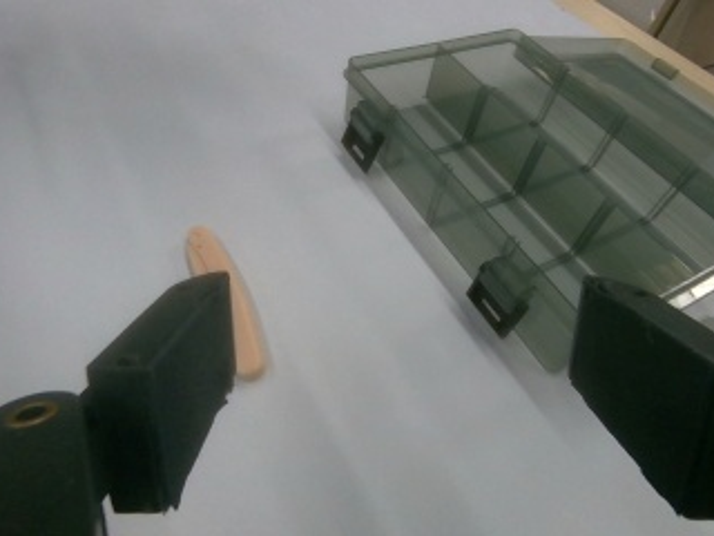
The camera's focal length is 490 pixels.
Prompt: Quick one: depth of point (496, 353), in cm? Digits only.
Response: 21.7

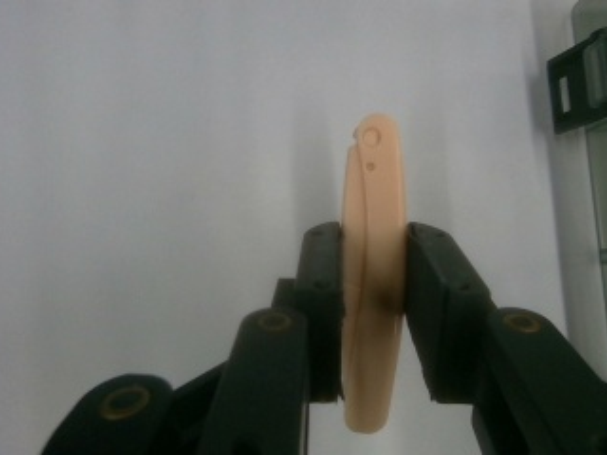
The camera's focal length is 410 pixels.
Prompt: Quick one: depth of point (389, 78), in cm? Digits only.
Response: 15.1

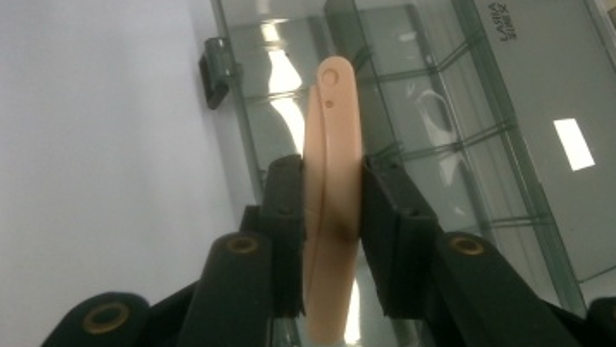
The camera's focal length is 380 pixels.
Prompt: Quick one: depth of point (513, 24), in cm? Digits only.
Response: 23.4

